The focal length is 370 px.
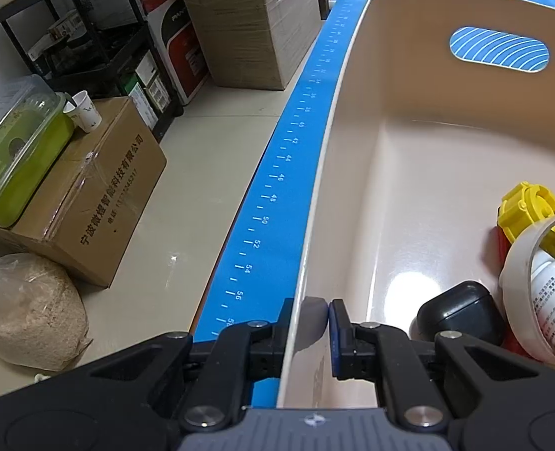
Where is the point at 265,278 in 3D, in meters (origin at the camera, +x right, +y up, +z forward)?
(-0.008, -0.034, 0.236)

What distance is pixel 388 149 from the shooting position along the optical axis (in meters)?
0.266

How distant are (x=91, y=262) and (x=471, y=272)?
739mm

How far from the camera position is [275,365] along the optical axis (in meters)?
0.091

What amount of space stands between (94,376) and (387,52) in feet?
0.840

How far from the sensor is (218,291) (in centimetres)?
23.8

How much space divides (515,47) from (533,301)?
13.10 inches

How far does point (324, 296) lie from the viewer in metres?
0.136

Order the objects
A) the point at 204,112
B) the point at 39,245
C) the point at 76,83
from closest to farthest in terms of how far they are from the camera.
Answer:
the point at 39,245 → the point at 76,83 → the point at 204,112

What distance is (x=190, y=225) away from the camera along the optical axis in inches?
33.15

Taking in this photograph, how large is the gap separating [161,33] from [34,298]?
0.724 m

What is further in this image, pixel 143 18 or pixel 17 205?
pixel 143 18

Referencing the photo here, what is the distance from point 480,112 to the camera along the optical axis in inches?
10.17

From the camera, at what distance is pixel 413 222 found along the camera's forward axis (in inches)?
9.23

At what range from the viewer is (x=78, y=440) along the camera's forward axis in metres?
0.050

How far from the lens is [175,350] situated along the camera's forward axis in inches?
3.27

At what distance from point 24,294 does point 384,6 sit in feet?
2.603

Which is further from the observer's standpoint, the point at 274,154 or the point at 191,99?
the point at 191,99

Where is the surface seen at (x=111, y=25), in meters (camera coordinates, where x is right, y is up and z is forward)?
(-0.467, 0.535, 0.843)

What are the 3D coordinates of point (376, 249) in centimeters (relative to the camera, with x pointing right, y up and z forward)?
(6.1, -1.5, 22.8)

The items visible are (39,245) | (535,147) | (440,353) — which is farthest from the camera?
(39,245)

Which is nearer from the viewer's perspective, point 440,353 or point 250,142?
point 440,353

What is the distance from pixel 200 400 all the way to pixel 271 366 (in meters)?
0.030
